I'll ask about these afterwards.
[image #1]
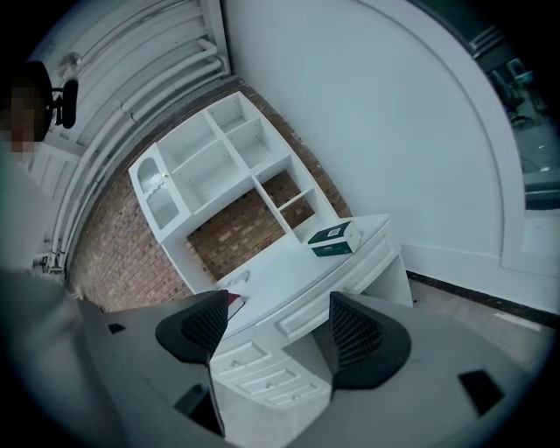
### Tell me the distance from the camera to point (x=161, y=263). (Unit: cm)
about 91.5 centimeters

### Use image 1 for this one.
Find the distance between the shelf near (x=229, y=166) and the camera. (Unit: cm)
about 90.1 centimeters

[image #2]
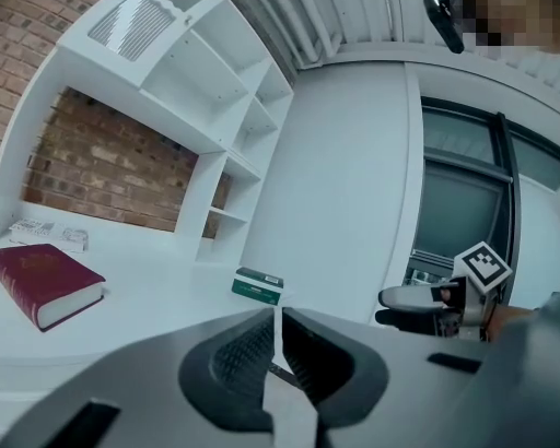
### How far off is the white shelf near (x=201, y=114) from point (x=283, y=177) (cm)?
about 66.1 centimeters

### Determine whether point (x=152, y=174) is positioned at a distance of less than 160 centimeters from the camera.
yes

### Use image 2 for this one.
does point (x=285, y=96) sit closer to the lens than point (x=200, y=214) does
no

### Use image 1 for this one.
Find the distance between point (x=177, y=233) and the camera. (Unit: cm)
about 72.4 centimeters

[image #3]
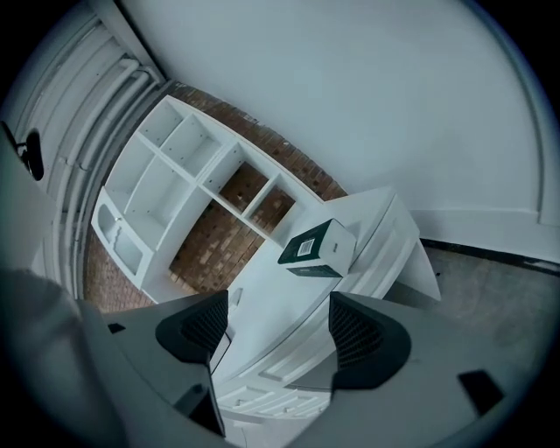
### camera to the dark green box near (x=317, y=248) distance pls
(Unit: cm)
about 20.3 centimeters

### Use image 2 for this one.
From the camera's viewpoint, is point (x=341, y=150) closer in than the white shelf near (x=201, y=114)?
no

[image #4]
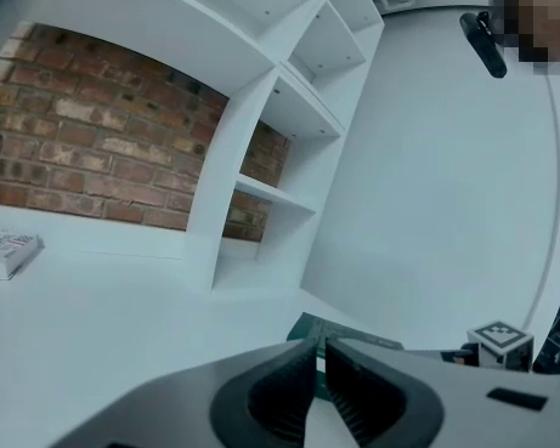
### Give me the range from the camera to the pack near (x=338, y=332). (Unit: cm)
about 20.2 centimeters

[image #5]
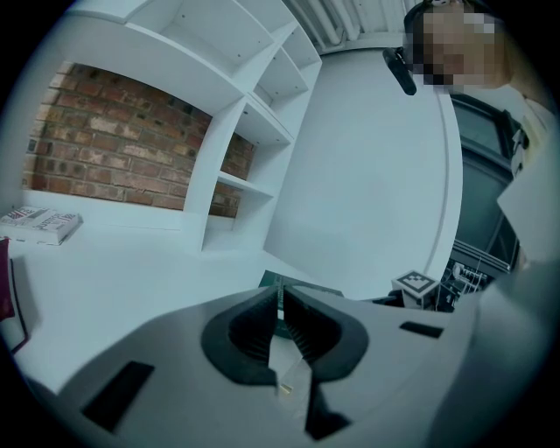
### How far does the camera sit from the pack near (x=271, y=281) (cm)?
about 22.0 centimeters

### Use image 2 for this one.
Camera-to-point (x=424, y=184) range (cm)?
about 98.6 centimeters

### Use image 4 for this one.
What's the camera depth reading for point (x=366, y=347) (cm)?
about 7.5 centimeters

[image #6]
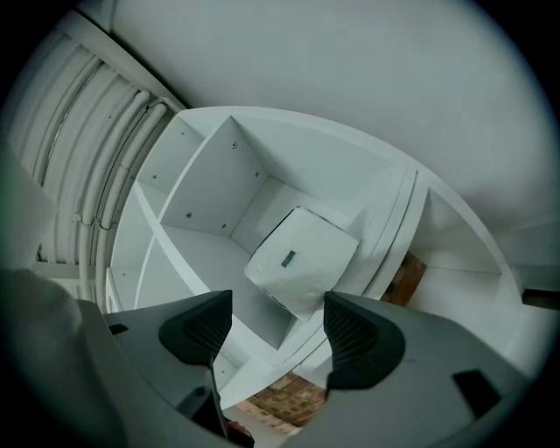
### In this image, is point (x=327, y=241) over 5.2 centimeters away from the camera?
yes

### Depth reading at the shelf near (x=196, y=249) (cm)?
about 21.8 centimeters

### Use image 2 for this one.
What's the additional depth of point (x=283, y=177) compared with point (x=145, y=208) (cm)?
about 53.3 centimeters

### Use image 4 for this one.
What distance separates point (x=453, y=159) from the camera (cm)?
about 48.3 centimeters

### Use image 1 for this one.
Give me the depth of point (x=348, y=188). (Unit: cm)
about 91.0 centimeters

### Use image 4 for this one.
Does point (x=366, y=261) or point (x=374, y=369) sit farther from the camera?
point (x=366, y=261)

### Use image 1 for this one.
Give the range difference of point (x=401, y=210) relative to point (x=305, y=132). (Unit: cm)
about -28.9 centimeters

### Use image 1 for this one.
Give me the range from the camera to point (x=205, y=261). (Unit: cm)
about 95.4 centimeters

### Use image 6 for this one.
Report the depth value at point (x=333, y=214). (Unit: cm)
about 33.7 centimeters

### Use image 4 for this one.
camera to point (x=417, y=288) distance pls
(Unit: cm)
about 50.2 centimeters

